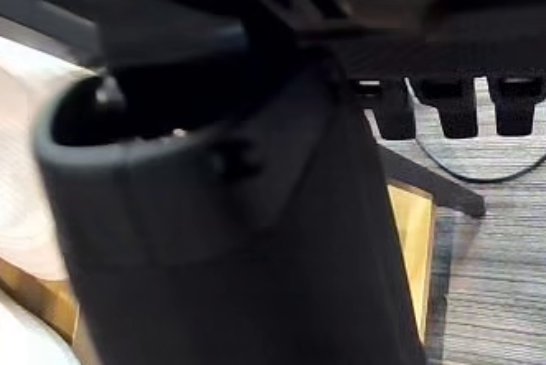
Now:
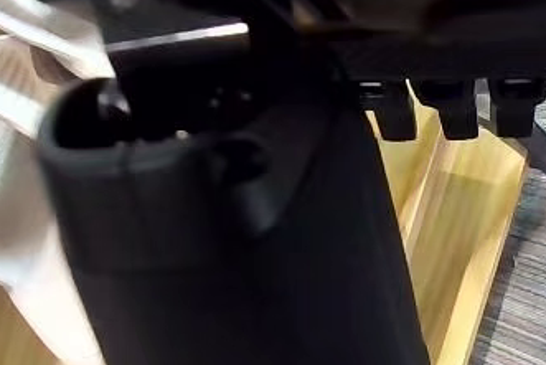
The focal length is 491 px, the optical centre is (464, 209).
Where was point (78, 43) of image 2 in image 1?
out of view
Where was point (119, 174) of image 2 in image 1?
on the gripper
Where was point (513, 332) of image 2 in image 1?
out of view
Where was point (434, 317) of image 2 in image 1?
out of view
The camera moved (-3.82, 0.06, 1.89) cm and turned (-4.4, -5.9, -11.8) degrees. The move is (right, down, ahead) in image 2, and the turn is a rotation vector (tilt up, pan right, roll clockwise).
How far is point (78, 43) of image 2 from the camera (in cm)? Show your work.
Same point in image 1: out of view, so can't triangulate
Estimated depth ~ 21.1 cm
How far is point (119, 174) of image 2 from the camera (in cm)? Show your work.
Same point in image 1: it moves with the camera, so can't triangulate
Estimated depth ~ 3.9 cm
